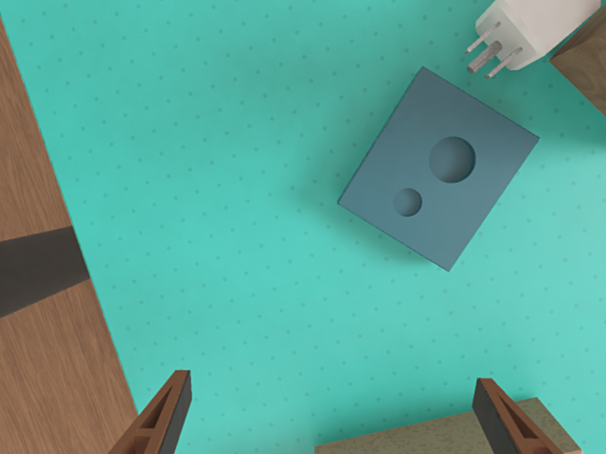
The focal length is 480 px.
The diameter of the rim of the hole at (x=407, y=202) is 12 millimetres.
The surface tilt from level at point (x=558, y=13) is 0 deg.
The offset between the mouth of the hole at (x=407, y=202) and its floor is 3 millimetres.
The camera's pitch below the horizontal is 81 deg.
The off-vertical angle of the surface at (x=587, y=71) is 0 deg.
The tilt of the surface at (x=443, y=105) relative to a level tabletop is 0 deg.
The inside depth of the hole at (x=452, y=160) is 6 millimetres.
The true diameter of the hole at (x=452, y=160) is 19 millimetres.
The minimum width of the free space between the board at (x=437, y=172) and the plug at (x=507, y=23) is 8 millimetres.
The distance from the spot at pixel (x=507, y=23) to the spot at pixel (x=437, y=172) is 61 millimetres.
